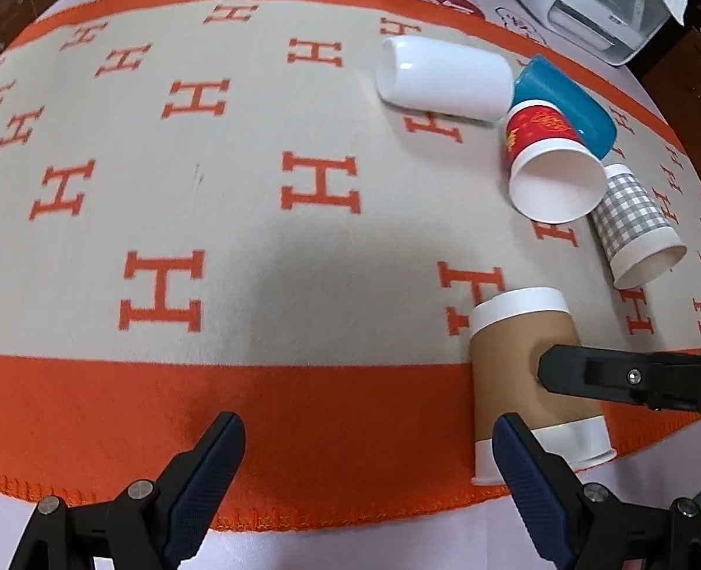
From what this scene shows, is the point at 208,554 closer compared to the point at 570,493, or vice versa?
the point at 570,493

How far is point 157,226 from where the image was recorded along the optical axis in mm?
176

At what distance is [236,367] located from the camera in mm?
159

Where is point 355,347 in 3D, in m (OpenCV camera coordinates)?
(0.002, 0.030, 0.175)

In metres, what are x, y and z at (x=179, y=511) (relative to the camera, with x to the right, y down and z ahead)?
(-0.040, 0.051, 0.064)

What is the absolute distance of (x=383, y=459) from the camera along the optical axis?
15.7 cm

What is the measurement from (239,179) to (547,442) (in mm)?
204

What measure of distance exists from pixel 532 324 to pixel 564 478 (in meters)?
0.084

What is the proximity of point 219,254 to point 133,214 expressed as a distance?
6.2 cm

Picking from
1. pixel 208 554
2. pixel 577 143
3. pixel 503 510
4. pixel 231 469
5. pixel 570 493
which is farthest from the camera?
pixel 577 143

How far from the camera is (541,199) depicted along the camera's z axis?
0.226 m

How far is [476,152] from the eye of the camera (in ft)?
0.815

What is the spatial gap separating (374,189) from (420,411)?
0.130 meters

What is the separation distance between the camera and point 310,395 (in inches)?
6.37

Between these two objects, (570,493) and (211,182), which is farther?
(211,182)

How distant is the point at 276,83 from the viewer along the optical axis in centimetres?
23.5

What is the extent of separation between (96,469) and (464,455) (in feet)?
0.620

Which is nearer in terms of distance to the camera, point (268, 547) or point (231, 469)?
point (231, 469)

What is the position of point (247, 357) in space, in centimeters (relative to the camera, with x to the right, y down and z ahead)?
(-4.9, 3.3, 16.2)

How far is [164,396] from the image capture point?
0.147 m

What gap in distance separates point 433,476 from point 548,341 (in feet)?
0.285

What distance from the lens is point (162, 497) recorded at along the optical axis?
6.7 cm

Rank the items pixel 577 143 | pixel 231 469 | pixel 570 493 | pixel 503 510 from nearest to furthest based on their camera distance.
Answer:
1. pixel 570 493
2. pixel 231 469
3. pixel 503 510
4. pixel 577 143
